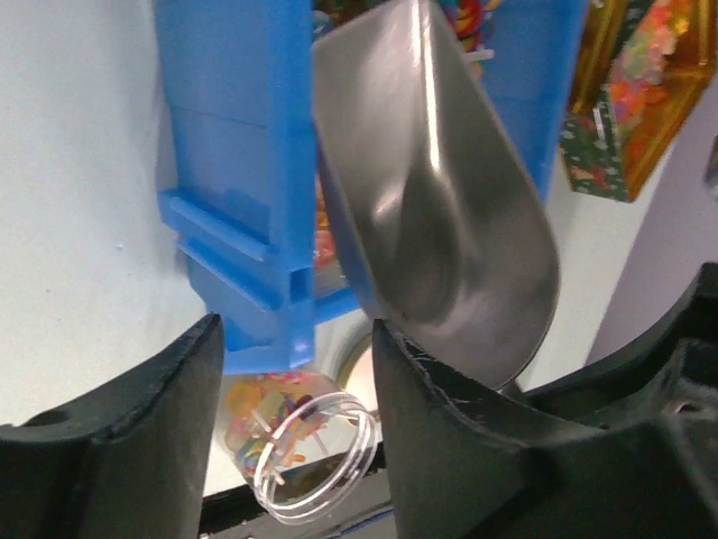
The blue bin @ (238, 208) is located 5 centimetres from the end effector's fingertips.
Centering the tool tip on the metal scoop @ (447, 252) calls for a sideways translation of 6 centimetres to the right.
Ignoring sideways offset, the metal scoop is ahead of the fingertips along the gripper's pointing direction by 5 centimetres.
